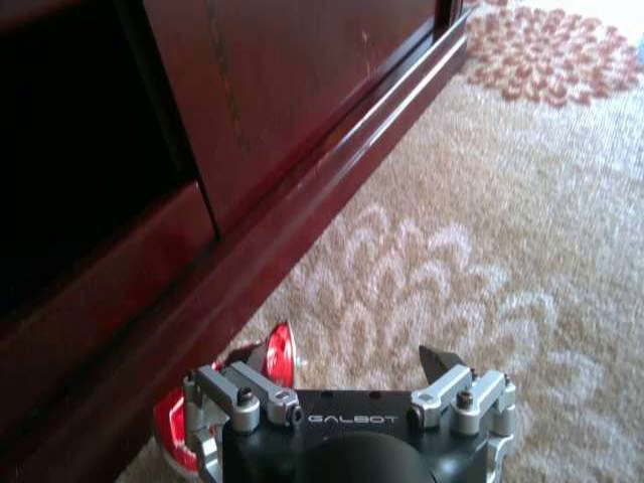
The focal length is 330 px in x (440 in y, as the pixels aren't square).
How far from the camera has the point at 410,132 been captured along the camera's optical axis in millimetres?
500

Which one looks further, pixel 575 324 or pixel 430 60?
pixel 430 60

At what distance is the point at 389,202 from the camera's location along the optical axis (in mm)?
417

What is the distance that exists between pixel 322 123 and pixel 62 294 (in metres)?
0.27

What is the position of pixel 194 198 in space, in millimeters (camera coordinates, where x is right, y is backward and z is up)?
(-111, -278, 30)

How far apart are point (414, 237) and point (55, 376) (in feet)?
1.11

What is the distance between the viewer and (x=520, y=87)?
52.4 cm

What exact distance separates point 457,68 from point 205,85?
482 mm

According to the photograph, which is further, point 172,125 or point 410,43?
point 410,43

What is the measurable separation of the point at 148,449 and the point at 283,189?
218mm

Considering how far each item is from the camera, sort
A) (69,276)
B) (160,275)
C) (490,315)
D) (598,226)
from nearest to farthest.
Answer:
(69,276), (160,275), (490,315), (598,226)

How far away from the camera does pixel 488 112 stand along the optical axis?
0.50m

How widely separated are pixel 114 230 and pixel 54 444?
4.64 inches

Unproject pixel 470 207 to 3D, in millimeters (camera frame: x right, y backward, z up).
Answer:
(176, -395, 35)

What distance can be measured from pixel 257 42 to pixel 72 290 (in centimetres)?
20.0

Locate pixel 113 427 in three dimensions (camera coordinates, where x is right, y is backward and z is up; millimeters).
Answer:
(-168, -258, -108)

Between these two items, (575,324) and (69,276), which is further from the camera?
(575,324)

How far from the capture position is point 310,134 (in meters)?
0.37

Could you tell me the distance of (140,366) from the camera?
26.3cm

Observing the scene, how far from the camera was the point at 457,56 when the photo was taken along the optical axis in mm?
567

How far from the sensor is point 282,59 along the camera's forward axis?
0.31m

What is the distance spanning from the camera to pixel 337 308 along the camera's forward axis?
335mm

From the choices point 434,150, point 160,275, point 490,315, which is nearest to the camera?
point 160,275
